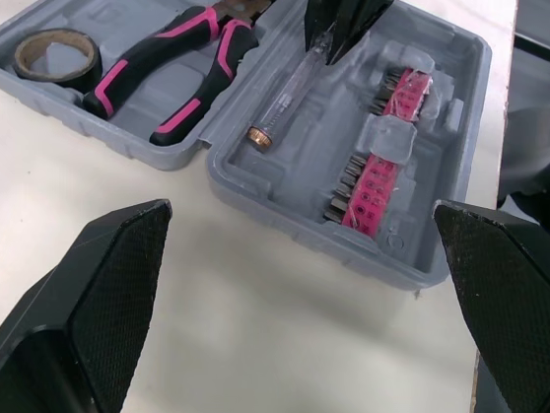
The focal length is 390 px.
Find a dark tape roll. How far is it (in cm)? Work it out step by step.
Position in the image: (34, 45)
Edge pixels: (17, 46), (100, 67)
Size in pixels = √((100 − 17)² + (67 − 46)²) = 86 px
Physical size ≈ 4.3 cm
Distance from the camera = focal length × physical size ÷ size in pixels = 390 × 4.3 ÷ 86 = 19.5 cm
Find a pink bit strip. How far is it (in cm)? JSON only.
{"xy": [165, 128], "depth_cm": 18.3}
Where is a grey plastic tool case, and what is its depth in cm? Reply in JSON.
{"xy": [112, 1], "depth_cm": 23.9}
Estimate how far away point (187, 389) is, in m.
0.144
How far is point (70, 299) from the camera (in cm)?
5.9
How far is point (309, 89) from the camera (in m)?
0.217
